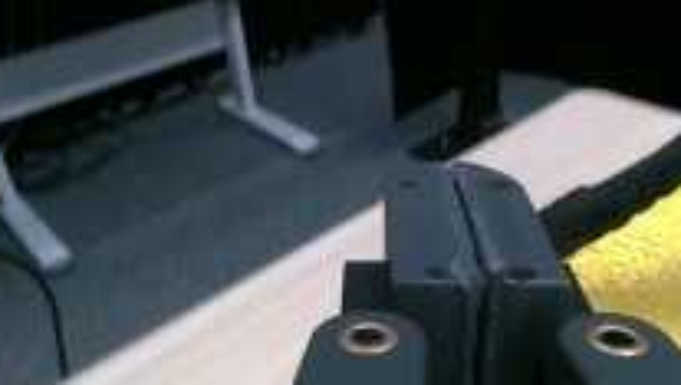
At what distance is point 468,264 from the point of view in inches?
3.38

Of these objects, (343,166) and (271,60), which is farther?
(271,60)

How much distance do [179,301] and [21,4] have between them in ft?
3.090

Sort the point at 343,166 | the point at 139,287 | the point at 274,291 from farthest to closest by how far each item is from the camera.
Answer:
the point at 343,166
the point at 139,287
the point at 274,291

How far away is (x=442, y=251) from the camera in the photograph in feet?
0.281

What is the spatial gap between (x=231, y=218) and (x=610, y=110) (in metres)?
1.324

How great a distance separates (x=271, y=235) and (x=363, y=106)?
0.744 m

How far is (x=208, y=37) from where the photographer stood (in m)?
2.222

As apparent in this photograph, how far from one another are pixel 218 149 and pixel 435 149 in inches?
26.47

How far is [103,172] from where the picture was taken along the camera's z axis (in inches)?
85.23

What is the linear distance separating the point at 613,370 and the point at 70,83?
2094 millimetres

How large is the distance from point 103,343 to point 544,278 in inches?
62.31

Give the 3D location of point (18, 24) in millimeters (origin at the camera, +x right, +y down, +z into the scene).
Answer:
(-860, -451, 1953)

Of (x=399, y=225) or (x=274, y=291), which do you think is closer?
(x=399, y=225)

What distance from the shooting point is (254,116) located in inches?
91.41

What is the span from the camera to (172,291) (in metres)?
1.665

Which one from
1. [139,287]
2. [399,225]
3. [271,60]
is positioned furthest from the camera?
[271,60]

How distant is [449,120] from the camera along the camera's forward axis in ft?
7.337

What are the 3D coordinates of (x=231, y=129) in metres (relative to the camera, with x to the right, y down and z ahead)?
(-0.348, -0.204, 2.343)

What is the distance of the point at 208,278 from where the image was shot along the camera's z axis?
5.544ft

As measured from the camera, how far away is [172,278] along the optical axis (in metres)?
1.704

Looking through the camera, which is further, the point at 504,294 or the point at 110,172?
the point at 110,172

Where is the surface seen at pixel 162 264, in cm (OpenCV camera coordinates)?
(-42.5, 17.3, 175.7)
